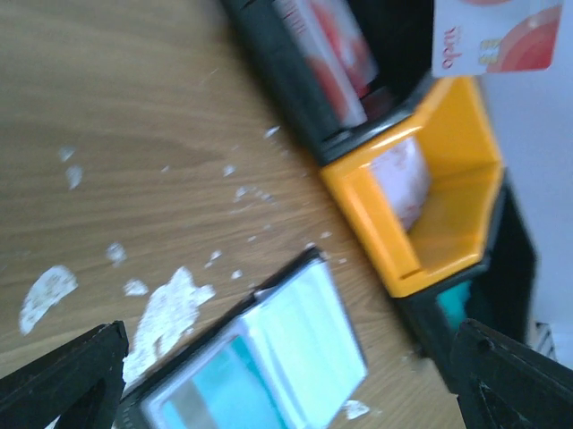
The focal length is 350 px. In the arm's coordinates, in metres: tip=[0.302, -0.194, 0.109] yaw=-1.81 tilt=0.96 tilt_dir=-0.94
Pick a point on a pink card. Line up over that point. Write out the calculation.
Pink card: at (482, 36)
Going straight down, the gripper lands at: (145, 325)
Gap right in the image ≈ 0.110 m
Gap up in the image ≈ 0.143 m
Image right, in the arm's axes = (cos(yaw), sin(yaw)) = (cos(-1.81), sin(-1.81)) = (-0.237, -0.972)
Image up, in the arm's axes = (-sin(yaw), cos(yaw)) = (0.972, -0.237)
Move = gap right × image right + gap up × image up = 0.110 × (-0.237, -0.972) + 0.143 × (0.972, -0.237) = (0.113, -0.141) m
New position = tip + move = (0.302, -0.194) + (0.113, -0.141) = (0.415, -0.335) m
Distance to move = √(0.113² + (-0.141)²) = 0.181 m
Already lined up (within 0.02 m)? 0.181 ≥ 0.02, so no
